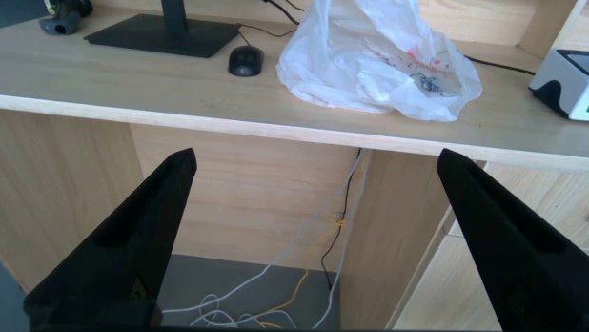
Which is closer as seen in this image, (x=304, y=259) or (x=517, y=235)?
(x=517, y=235)

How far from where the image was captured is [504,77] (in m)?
0.526

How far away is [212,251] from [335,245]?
0.485 metres

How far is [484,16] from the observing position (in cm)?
72.7

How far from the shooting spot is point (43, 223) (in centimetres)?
65.7

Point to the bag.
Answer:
(374, 55)

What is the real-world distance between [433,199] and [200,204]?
31.87 inches

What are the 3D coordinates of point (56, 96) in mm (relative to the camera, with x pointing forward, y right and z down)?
(397, -309, -90)

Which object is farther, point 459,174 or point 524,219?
point 459,174

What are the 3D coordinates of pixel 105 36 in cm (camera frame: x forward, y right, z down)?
(54.6, -33.7, -22.9)

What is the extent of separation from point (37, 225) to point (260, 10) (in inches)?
26.60

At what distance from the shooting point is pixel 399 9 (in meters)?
0.516

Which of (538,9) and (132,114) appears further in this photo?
(538,9)

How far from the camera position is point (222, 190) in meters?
1.023

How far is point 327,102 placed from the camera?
16.37 inches

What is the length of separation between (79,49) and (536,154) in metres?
0.691

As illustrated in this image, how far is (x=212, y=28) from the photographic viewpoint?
63.0 centimetres

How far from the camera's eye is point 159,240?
0.313 feet
